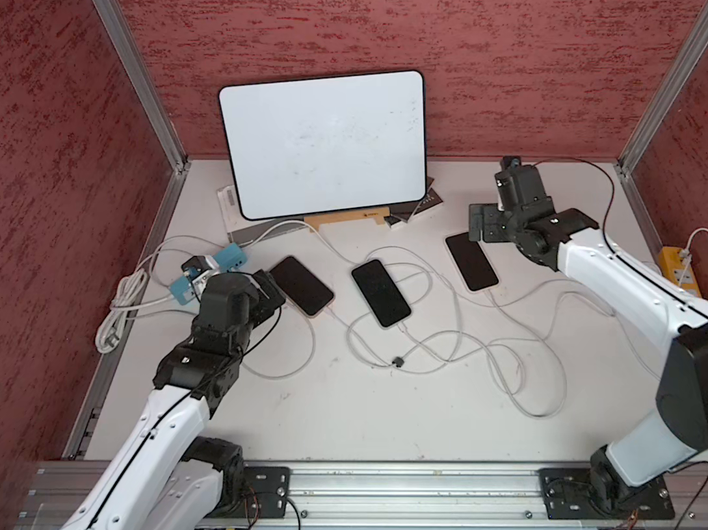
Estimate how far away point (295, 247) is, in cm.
105.1
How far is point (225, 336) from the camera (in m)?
0.607
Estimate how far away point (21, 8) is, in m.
0.730
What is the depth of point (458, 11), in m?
0.952
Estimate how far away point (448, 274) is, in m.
1.017
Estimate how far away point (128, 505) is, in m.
0.441
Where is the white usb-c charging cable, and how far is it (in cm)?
(312, 331), 93.5 cm
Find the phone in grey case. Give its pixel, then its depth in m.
(387, 302), 0.974 m
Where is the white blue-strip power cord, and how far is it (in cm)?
(133, 282), 99.7 cm
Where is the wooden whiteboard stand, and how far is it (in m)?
(354, 215), 1.054 m
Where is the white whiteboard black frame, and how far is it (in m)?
(312, 144), 0.992 m
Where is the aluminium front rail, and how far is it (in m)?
(437, 497), 0.767 m
